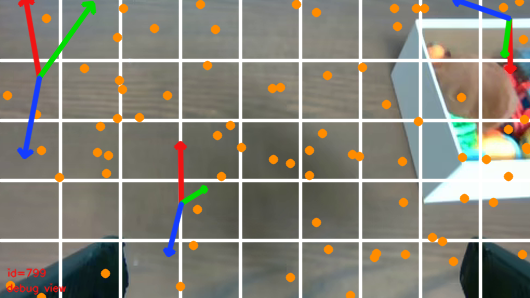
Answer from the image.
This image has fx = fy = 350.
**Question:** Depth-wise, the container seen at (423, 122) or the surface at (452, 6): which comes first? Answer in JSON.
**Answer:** {"value": "container seen at (423, 122)"}

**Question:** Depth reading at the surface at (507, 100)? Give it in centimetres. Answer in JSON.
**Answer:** {"value_cm": 36.4}

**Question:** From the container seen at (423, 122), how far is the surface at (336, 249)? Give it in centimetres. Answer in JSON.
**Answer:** {"value_cm": 16.9}

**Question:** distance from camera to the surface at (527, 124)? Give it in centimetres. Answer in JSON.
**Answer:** {"value_cm": 38.0}

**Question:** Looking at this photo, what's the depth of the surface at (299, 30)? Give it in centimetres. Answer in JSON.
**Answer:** {"value_cm": 51.5}

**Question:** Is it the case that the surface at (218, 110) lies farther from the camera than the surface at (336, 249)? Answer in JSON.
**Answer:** {"value": true}

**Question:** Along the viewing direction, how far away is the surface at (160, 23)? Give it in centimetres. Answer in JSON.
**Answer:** {"value_cm": 52.4}

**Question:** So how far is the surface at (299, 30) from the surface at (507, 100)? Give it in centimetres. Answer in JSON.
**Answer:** {"value_cm": 29.1}

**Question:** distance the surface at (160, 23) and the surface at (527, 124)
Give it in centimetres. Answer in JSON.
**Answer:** {"value_cm": 50.5}

